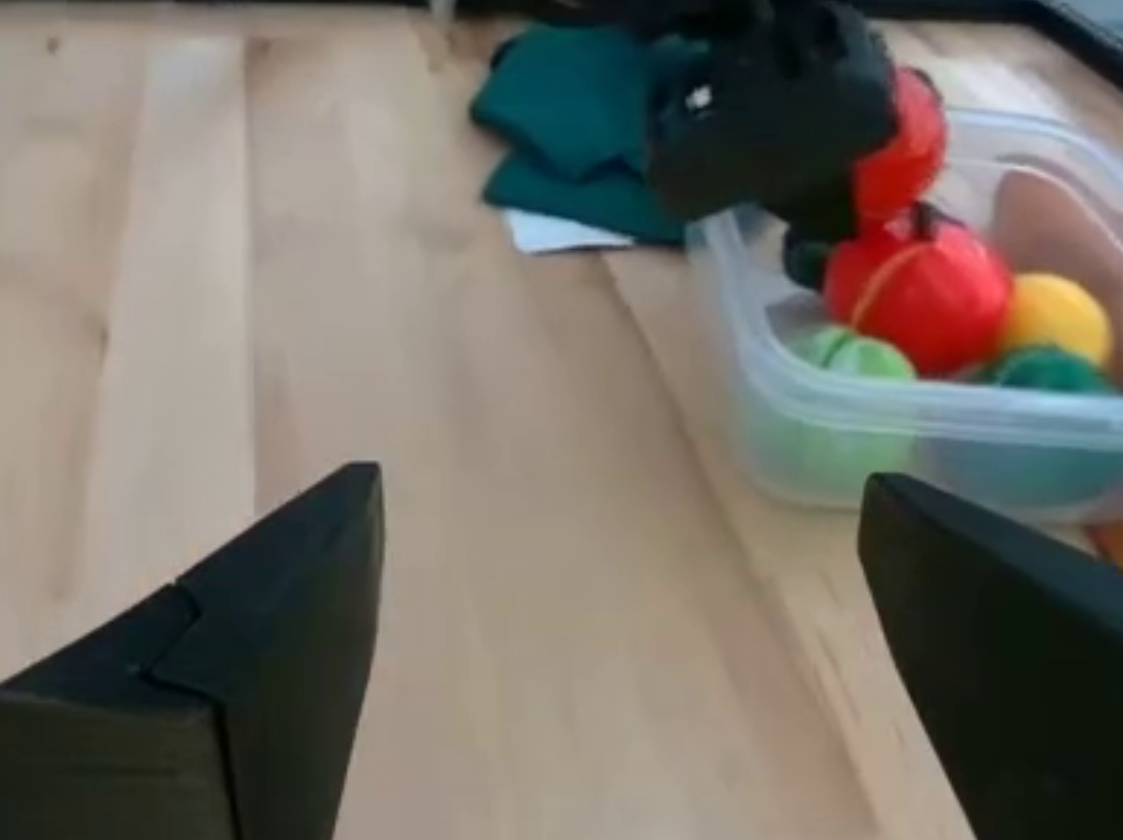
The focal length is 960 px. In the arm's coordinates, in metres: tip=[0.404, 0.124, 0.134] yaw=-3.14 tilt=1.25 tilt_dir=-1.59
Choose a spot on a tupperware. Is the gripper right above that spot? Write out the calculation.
Tupperware: pixel (1001, 357)
Where the gripper would land: below the picture
Gap right in the picture ≈ 0.154 m
Gap up in the picture ≈ 0.170 m
Picture right, in the arm's axes = (cos(yaw), sin(yaw)) = (cos(-3.14), sin(-3.14)) = (-1.000, -0.002)
Picture up, in the arm's axes = (-sin(yaw), cos(yaw)) = (0.002, -1.000)
Move = gap right × picture right + gap up × picture up = 0.154 × (-1.000, -0.002) + 0.170 × (0.002, -1.000) = (-0.154, -0.170) m
Goal = tip + move = (0.404, 0.124) + (-0.154, -0.170) = (0.250, -0.046) m
Length of the move = √((-0.154)² + (-0.170)²) = 0.229 m
Lined up (within 0.02 m)? 0.229 ≥ 0.02, so no
